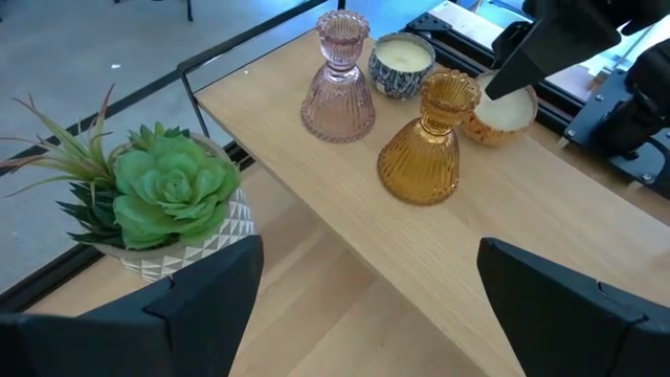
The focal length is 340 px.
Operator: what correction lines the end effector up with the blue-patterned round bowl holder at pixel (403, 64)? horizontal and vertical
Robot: 2.0 inches right, 2.3 inches up
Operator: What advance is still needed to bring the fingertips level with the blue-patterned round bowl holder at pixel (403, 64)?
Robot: 9.5 inches
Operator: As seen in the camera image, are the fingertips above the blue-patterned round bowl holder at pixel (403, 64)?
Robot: no
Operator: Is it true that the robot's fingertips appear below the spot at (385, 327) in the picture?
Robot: no
